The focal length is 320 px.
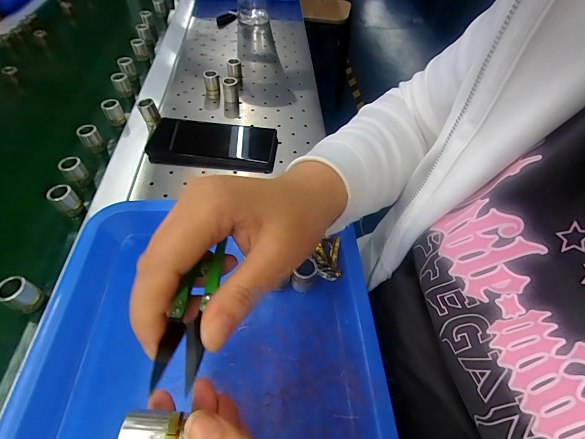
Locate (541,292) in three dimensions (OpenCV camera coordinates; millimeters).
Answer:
(133, 39, 169)

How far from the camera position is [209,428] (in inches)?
5.09

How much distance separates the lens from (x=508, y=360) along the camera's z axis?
16.2 centimetres

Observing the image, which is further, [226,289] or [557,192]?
[557,192]

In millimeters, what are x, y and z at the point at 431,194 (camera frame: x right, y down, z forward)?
(102, -18, 233)

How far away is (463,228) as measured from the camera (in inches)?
7.67

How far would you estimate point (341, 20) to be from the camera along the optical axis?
1.489 m

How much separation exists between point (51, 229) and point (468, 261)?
39.6cm

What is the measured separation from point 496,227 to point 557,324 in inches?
2.14

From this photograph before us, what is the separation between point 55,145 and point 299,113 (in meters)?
0.352

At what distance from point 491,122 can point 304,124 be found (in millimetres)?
306

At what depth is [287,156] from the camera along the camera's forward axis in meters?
0.424

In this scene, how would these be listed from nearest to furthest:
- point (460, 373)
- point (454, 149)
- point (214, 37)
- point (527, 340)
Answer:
point (527, 340) < point (460, 373) < point (454, 149) < point (214, 37)

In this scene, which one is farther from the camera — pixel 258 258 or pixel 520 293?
pixel 520 293

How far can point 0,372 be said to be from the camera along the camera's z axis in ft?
0.849

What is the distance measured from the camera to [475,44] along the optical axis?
23.2 cm

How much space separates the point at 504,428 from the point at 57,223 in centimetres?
42.0

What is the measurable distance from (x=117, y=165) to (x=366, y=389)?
1.256ft

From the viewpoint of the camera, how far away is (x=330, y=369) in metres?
0.245

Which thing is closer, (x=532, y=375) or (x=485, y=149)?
(x=532, y=375)

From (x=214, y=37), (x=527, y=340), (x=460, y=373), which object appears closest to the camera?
(x=527, y=340)

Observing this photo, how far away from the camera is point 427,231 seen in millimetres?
233

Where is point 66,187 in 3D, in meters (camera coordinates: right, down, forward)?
(-0.245, -0.034, 0.344)
